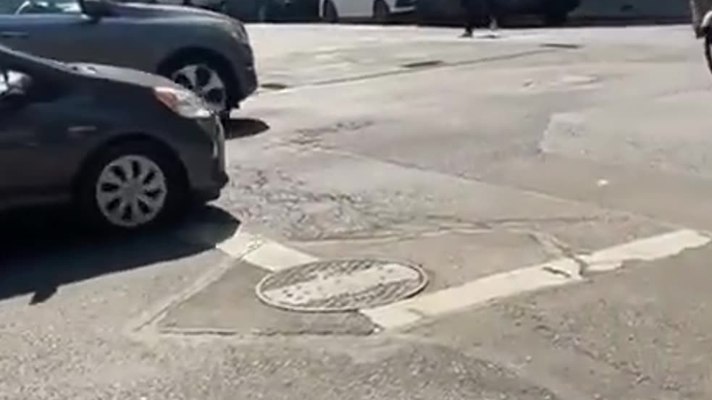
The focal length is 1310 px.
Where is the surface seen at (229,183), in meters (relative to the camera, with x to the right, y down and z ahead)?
(-0.91, -0.12, 9.39)

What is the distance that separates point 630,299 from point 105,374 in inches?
94.7

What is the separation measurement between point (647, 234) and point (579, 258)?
610 millimetres

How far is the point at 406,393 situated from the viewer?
5.05 m

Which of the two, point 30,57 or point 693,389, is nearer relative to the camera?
point 693,389

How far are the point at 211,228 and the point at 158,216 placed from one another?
336mm

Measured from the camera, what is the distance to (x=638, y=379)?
16.7 ft

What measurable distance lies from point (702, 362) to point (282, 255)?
2.73 m

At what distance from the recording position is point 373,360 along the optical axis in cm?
543

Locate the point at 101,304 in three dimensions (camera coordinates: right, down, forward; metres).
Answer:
(-1.26, 0.52, 6.51)

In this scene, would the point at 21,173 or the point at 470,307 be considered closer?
the point at 470,307

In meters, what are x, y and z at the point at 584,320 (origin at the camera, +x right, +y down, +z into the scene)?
(1.01, 0.53, 5.82)

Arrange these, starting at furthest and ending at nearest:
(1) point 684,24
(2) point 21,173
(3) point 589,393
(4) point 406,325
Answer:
(1) point 684,24 → (2) point 21,173 → (4) point 406,325 → (3) point 589,393

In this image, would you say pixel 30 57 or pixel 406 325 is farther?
pixel 30 57

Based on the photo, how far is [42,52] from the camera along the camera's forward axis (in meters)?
11.6

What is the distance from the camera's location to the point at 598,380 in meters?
5.09

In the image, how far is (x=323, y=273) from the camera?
22.5 feet

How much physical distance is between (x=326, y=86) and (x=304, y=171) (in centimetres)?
625

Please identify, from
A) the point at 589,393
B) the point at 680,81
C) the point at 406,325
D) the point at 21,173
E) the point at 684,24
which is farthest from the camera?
the point at 684,24

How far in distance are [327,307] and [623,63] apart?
1060cm

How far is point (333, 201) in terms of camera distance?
28.3 ft

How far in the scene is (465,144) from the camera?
10.5 metres

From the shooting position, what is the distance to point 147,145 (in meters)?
8.03
